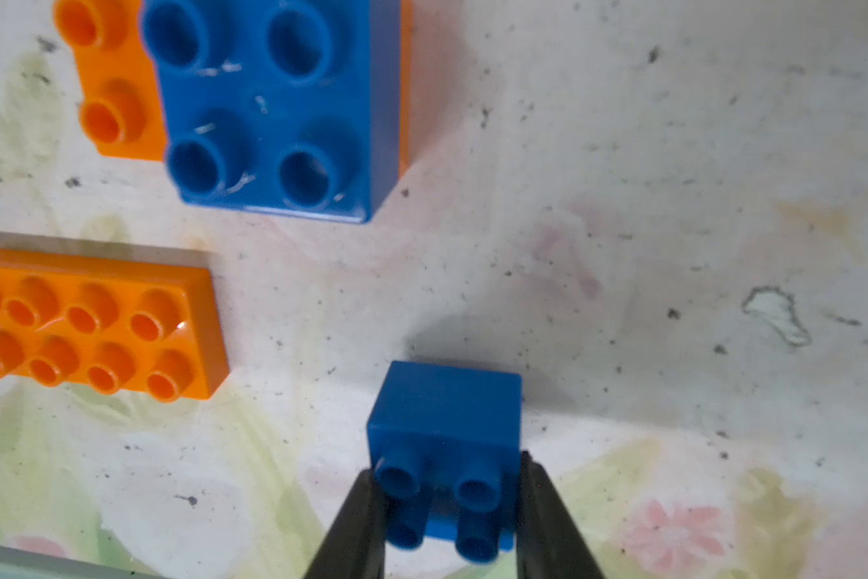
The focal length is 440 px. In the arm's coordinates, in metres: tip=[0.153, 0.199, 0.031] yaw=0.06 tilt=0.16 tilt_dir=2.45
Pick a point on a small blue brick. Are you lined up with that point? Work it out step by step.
Small blue brick: at (445, 401)
Going straight down, the gripper lands at: (447, 490)
Gap right in the picture: about -0.001 m
Gap up in the picture: about 0.017 m
Picture right, in the arm's axes = (cos(yaw), sin(yaw)) = (cos(0.06), sin(0.06)) = (0.998, 0.060)
Picture up, in the arm's axes = (-sin(yaw), cos(yaw)) = (-0.060, 0.998)
Move = gap right * picture right + gap up * picture up = -0.001 * (0.998, 0.060) + 0.017 * (-0.060, 0.998) = (-0.002, 0.017) m
Target = tip + move = (0.153, 0.199) + (-0.002, 0.017) = (0.151, 0.216) m
Distance to move = sqrt((-0.002)^2 + 0.017^2) = 0.017 m
Lined up (within 0.02 m)? 0.017 < 0.02, so yes
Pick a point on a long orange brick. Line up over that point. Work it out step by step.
Long orange brick: at (89, 326)
Going straight down, the gripper lands at: (447, 490)
Gap right in the picture: about -0.088 m
Gap up in the picture: about 0.025 m
Picture right, in the arm's axes = (cos(yaw), sin(yaw)) = (cos(0.06), sin(0.06)) = (0.998, 0.060)
Picture up, in the arm's axes = (-sin(yaw), cos(yaw)) = (-0.060, 0.998)
Move = gap right * picture right + gap up * picture up = -0.088 * (0.998, 0.060) + 0.025 * (-0.060, 0.998) = (-0.089, 0.020) m
Target = tip + move = (0.153, 0.199) + (-0.089, 0.020) = (0.064, 0.219) m
Distance to move = sqrt((-0.089)^2 + 0.020^2) = 0.091 m
Lined up before moving (within 0.02 m)? 0.091 >= 0.02, so no
